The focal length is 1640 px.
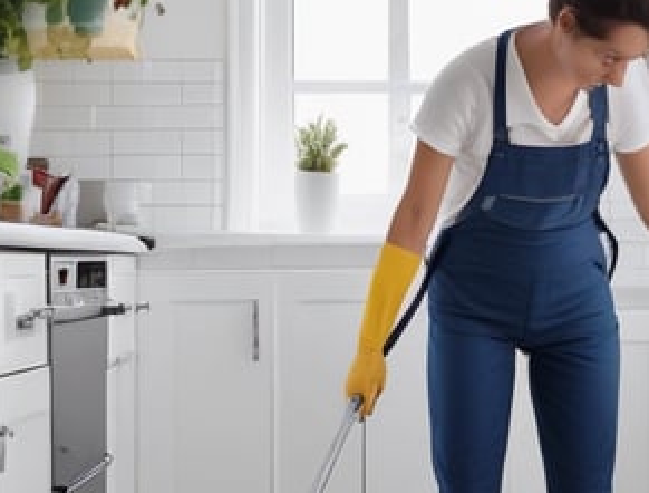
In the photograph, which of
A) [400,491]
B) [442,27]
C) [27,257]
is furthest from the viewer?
[442,27]

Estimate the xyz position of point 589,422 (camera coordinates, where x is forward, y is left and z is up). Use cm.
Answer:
(287, -47, -31)

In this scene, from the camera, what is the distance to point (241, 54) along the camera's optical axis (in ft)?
14.1

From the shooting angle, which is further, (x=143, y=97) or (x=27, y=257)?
(x=143, y=97)

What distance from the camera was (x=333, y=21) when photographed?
4.47 m

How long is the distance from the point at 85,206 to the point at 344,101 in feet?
2.49

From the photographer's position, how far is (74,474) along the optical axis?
2.98m

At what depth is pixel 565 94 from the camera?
2.86 meters

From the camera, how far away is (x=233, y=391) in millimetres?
3837

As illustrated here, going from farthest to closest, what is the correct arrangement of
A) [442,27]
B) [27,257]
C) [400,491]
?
[442,27], [400,491], [27,257]

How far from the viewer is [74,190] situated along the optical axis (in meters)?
3.95

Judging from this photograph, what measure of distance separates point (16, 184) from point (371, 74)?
125cm

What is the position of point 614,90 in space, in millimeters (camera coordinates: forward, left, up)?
(2919, -519, 280)

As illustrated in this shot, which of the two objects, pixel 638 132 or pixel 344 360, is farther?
pixel 344 360

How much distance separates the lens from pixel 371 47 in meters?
4.47

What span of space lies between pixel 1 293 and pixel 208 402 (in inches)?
53.3

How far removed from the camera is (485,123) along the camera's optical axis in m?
2.86

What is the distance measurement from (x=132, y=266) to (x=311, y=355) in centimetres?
46

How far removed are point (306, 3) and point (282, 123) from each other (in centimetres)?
33

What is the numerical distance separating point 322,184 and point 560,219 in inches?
53.5

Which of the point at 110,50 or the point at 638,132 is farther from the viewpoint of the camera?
the point at 110,50

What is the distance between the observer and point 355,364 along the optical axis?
2770mm

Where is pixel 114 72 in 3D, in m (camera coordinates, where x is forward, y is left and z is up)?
(4.29, 0.54, 0.45)
